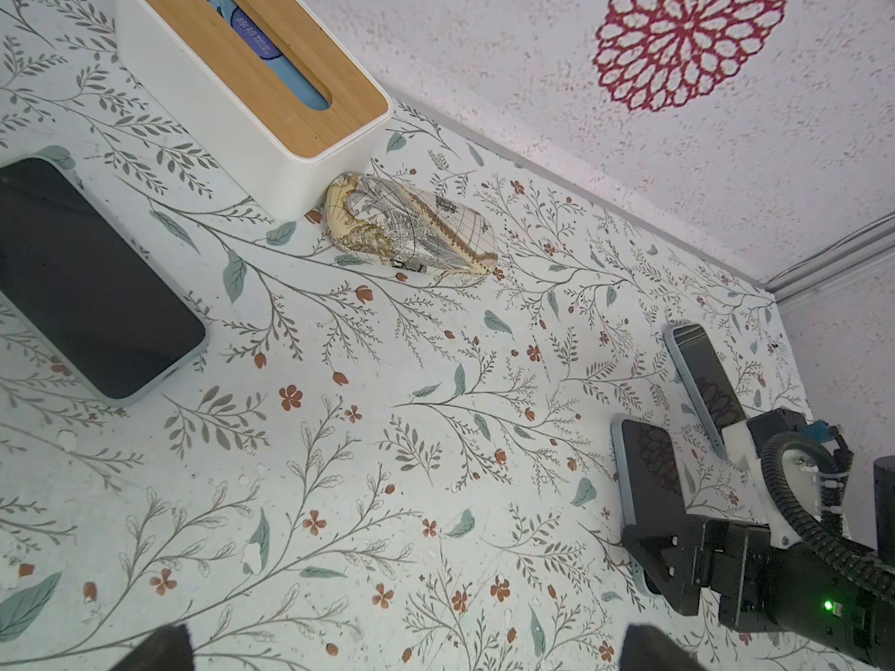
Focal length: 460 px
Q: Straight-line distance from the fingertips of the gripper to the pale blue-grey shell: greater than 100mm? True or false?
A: True.
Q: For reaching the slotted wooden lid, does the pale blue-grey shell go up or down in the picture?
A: Up.
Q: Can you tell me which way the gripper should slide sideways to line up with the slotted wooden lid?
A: Left.
